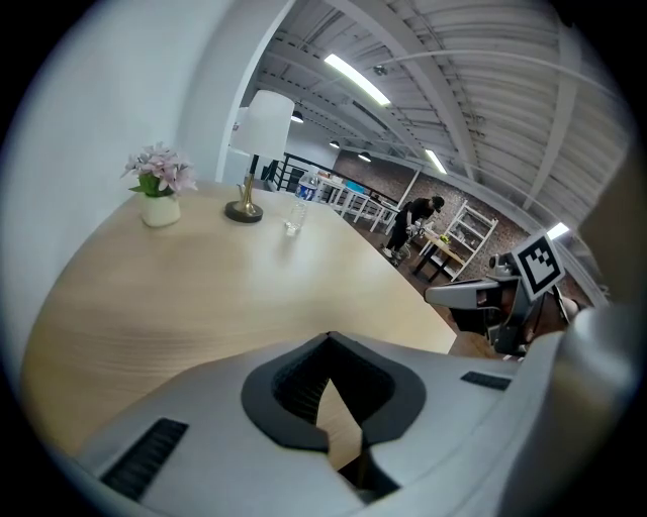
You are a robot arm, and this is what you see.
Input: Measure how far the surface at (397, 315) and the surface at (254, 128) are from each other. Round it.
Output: It comes to 63 centimeters.
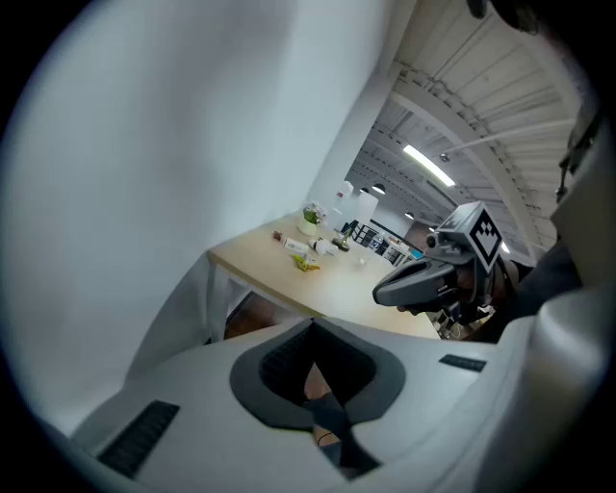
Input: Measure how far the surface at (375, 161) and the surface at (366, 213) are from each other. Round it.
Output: It comes to 377 centimeters.
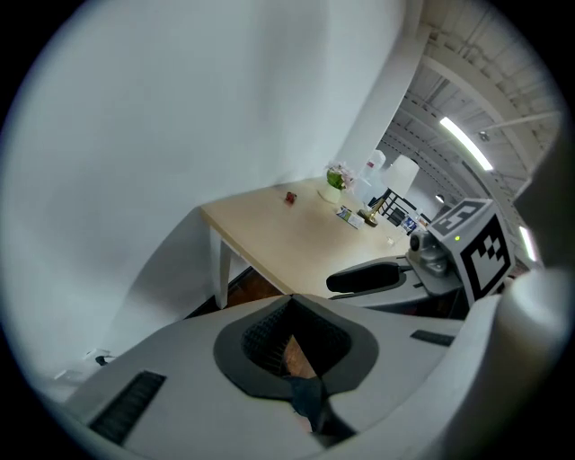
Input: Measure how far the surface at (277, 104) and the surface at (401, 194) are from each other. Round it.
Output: It comes to 64 centimeters.
